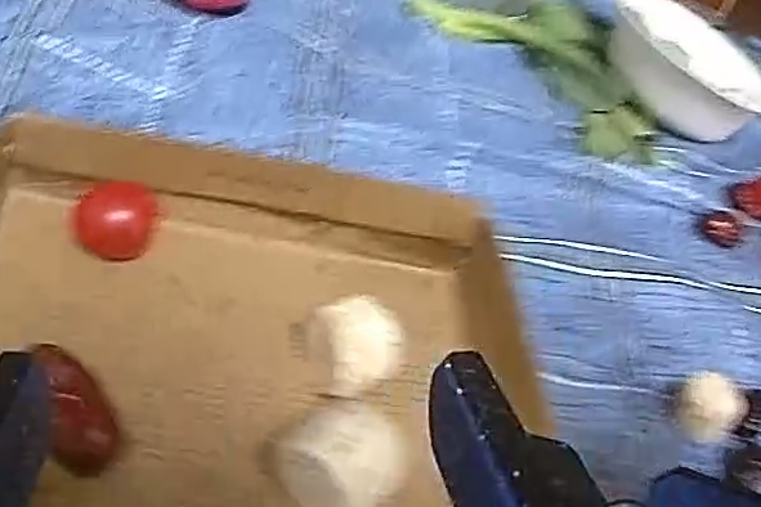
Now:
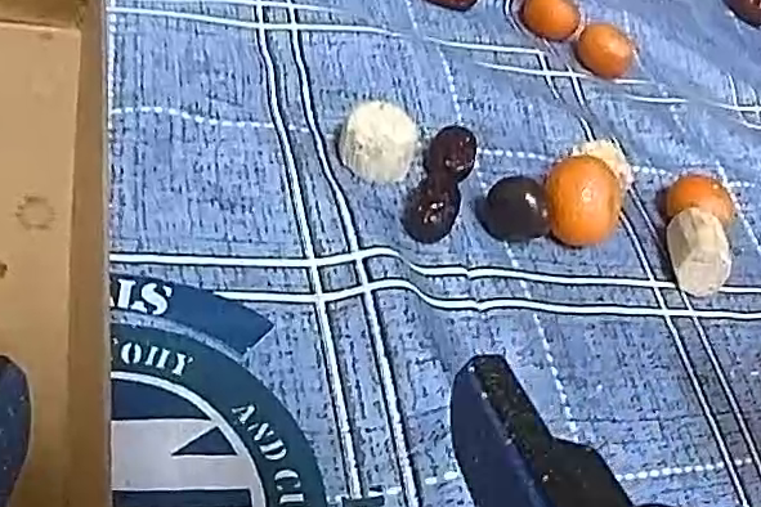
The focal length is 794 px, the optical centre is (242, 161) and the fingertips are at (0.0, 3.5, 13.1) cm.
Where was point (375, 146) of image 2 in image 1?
[707, 416]
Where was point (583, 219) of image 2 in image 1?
out of view
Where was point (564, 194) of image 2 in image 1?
out of view
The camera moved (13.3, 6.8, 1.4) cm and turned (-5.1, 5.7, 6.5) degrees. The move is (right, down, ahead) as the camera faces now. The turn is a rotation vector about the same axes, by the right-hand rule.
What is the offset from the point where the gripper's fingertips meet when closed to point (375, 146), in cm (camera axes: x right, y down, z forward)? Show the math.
Match in image 1: (707, 416)
Lens distortion: too large to triangulate
Depth ≈ 29.8 cm
Right of the camera = (x − centre x) × depth ÷ focal length = (375 − 242) × 29.8 ÷ 794 = 5.0 cm
Down from the camera = (y − centre y) × depth ÷ focal length = (146 − 161) × 29.8 ÷ 794 = -0.6 cm
Offset = (right, down, depth) − fingertips = (5.0, -0.6, 29.8) − (0.0, 3.5, 13.1) = (5.0, -4.1, 16.7) cm
If I closed now, would that point be between the fingertips? no
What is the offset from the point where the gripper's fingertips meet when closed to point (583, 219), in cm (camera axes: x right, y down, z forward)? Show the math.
Match in image 1: out of view, so can't triangulate
Depth ≈ 28.8 cm
Right of the camera ≈ 13.3 cm
Down from the camera ≈ 2.3 cm
Offset = (right, down, depth) − fingertips = (13.3, 2.3, 28.8) − (0.0, 3.5, 13.1) = (13.3, -1.2, 15.7) cm
If I closed now, would that point be between the fingertips? no
